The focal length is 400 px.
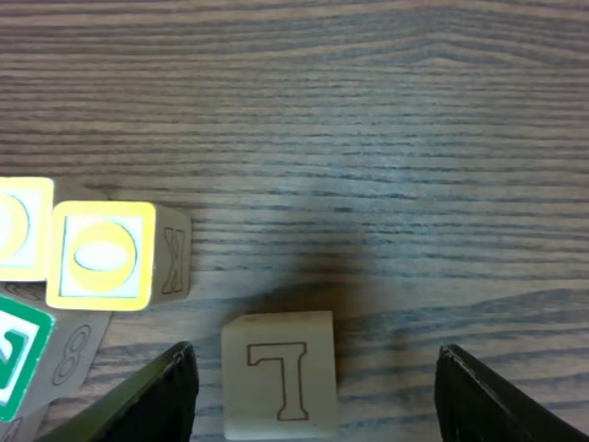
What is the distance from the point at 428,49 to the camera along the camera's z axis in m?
0.141

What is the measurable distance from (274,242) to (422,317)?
0.056m

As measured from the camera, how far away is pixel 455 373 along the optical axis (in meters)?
0.081

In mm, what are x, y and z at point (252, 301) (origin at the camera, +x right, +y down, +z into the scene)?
(-14, 27, 137)

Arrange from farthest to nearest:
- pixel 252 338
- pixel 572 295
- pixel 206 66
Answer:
pixel 206 66
pixel 572 295
pixel 252 338

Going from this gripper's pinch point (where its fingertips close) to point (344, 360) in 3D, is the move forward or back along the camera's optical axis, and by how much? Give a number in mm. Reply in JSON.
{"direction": "forward", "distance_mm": 38}

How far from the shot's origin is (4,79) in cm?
15.5

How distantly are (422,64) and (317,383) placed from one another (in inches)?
4.44

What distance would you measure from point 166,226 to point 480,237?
0.335ft

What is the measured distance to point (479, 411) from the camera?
0.230 ft

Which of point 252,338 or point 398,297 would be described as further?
point 398,297

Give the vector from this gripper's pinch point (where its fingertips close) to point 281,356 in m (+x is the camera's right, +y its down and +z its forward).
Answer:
(-0.008, 0.001, 0.011)

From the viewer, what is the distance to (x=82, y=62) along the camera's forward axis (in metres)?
0.153

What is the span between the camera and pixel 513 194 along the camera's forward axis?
0.133 m

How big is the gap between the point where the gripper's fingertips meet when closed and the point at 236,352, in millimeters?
23

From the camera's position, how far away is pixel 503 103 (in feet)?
0.448

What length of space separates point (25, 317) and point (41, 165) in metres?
0.062

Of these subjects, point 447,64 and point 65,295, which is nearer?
point 65,295

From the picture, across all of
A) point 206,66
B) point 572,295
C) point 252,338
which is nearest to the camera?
point 252,338

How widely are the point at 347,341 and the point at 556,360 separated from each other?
0.069 metres

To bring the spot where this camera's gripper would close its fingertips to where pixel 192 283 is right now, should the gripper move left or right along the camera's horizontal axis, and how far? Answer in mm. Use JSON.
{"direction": "left", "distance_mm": 40}

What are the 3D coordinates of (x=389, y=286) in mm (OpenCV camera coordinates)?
(32, 22, 133)

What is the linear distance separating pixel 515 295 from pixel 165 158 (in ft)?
0.429

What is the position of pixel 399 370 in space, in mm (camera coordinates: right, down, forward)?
(35, 49, 130)

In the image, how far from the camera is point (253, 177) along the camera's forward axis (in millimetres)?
142

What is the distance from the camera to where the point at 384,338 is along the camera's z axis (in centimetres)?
13.2

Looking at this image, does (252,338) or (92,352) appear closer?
(252,338)
